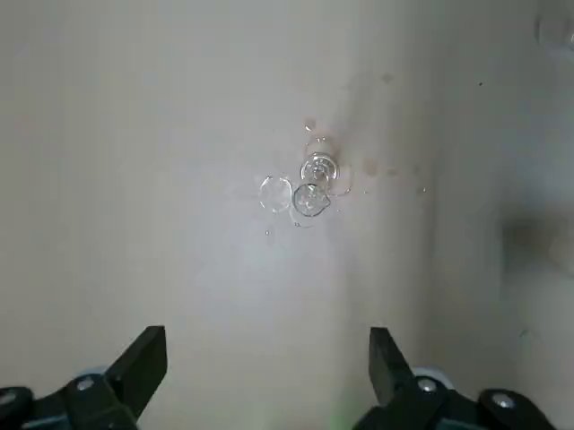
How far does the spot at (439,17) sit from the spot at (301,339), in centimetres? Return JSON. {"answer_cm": 53.8}
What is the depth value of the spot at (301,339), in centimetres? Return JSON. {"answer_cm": 61.2}
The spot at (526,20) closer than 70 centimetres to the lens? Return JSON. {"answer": true}
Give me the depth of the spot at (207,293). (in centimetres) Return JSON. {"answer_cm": 61.2}
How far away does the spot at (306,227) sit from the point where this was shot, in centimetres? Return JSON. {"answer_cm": 56.2}
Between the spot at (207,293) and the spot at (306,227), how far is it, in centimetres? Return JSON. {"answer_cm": 21.2}
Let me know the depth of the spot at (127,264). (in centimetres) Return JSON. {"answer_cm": 61.6}
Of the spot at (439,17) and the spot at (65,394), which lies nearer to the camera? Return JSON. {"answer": "spot at (65,394)"}
